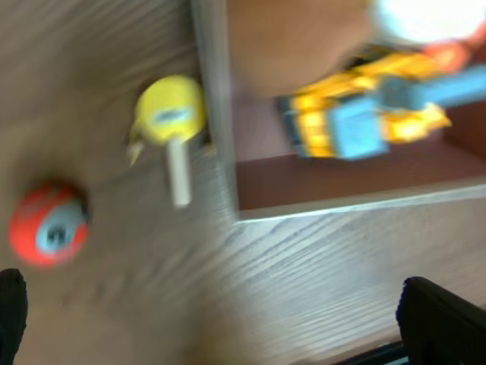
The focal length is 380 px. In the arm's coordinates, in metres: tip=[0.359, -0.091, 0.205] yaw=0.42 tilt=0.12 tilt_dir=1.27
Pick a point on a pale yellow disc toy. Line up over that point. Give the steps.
Pale yellow disc toy: pixel (170, 111)
Spot straight below the gripper: (193, 100)
Error right in the image ≈ -0.017 m
Error up in the image ≈ -0.009 m
Image right, in the arm's axes = (cos(yaw), sin(yaw)) = (cos(0.42), sin(0.42)) = (0.913, 0.408)
Image up, in the arm's axes = (-sin(yaw), cos(yaw)) = (-0.408, 0.913)
Move = error right · image right + error up · image up = -0.017 · (0.913, 0.408) + (-0.009) · (-0.408, 0.913) = (-0.012, -0.015) m
Goal = tip + move = (0.359, -0.091) + (-0.012, -0.015) = (0.347, -0.106) m
Distance to move = √((-0.012)² + (-0.015)²) = 0.019 m
Lined up to begin with (within 0.02 m)? 0.019 < 0.02, so yes
